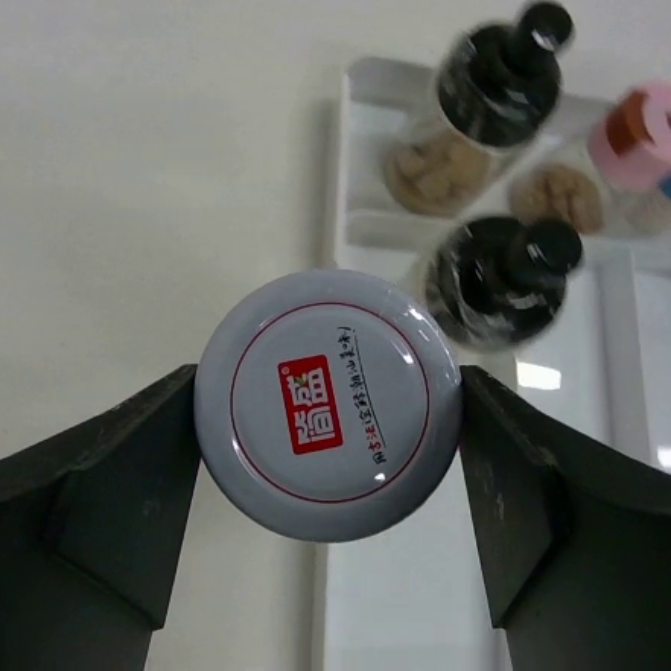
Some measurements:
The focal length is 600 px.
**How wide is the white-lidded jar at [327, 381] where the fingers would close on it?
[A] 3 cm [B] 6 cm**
[B] 6 cm

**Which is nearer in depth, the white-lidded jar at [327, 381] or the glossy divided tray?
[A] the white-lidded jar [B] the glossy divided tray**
[A] the white-lidded jar

